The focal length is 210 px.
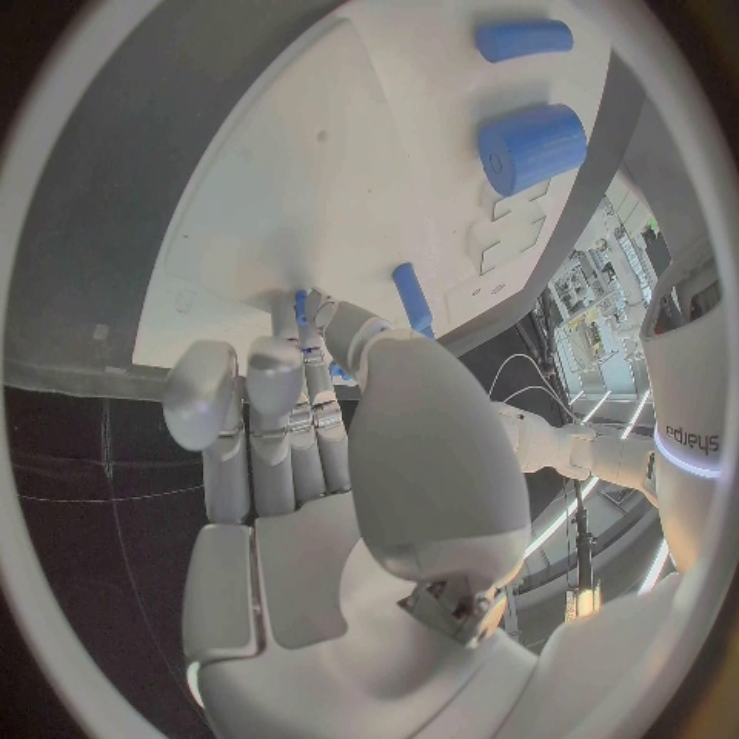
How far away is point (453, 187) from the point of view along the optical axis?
0.351 ft

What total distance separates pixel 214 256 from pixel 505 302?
46.4cm

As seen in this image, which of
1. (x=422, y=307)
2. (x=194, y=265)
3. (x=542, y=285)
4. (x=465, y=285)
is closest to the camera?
(x=194, y=265)

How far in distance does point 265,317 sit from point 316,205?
0.098m

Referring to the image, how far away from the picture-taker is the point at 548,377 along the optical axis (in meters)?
0.593

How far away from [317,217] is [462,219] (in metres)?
0.110

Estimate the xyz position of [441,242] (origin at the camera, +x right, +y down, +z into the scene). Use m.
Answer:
(0.065, -0.083, 0.151)

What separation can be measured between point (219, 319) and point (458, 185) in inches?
7.54

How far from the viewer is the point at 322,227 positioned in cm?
10.6

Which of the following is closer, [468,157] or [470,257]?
[468,157]

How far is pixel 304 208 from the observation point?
0.299 feet

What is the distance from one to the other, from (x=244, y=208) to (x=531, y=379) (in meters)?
0.888

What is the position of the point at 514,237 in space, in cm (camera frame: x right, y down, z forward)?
(13.5, -9.3, 14.1)

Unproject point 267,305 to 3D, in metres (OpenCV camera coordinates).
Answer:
(-0.067, -0.036, 0.136)

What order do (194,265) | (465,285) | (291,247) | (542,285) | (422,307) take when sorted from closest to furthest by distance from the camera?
(194,265)
(291,247)
(422,307)
(465,285)
(542,285)

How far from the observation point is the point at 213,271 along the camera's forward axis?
9.2 centimetres

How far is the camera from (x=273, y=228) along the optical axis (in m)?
0.092

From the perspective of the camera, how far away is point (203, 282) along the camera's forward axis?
0.093 m

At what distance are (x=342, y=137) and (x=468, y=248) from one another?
14.6 centimetres

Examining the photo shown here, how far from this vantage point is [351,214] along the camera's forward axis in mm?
107

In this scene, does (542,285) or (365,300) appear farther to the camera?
(542,285)

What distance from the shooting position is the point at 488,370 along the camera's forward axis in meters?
0.699

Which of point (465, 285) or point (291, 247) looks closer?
point (291, 247)
